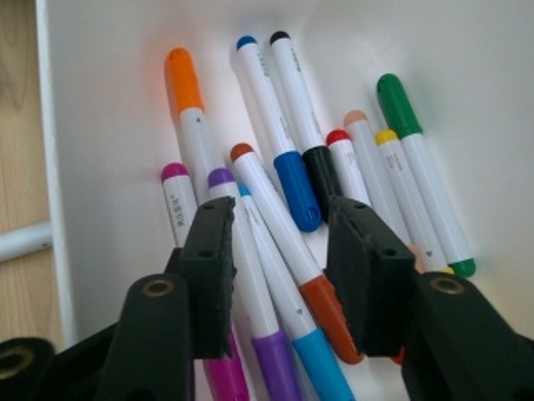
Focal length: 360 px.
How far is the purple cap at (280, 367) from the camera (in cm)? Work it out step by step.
Physical span ≈ 1.6 cm
Endpoints: (263, 373), (293, 364)
Apparent span = √((293 − 263)² + (373 − 364)²) = 31 px
Distance = focal length × physical span ÷ apparent span = 360 × 1.6 ÷ 31 = 18.6 cm
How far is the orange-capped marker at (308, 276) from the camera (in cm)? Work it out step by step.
Physical span ≈ 13.4 cm
Endpoints: (237, 144), (356, 363)
Apparent span = √((356 − 237)² + (363 − 144)²) = 249 px
Distance = focal length × physical span ÷ apparent span = 360 × 13.4 ÷ 249 = 19.4 cm
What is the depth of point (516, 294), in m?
0.186
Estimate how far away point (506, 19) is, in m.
0.167
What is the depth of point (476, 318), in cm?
6.0
